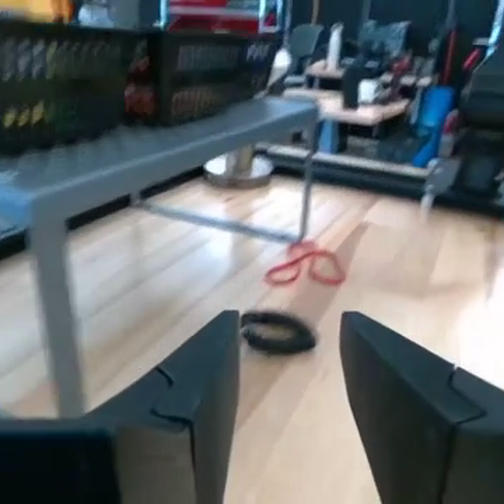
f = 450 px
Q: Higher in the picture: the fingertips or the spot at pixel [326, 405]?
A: In the picture, the fingertips appear higher than the spot at pixel [326, 405].
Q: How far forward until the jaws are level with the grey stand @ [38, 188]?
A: Around 5.8cm to go.
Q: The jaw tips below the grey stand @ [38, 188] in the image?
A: Yes.
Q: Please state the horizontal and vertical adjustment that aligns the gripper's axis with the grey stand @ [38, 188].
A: It's 8.4cm to the left and 2.4cm up in the gripper's frame.
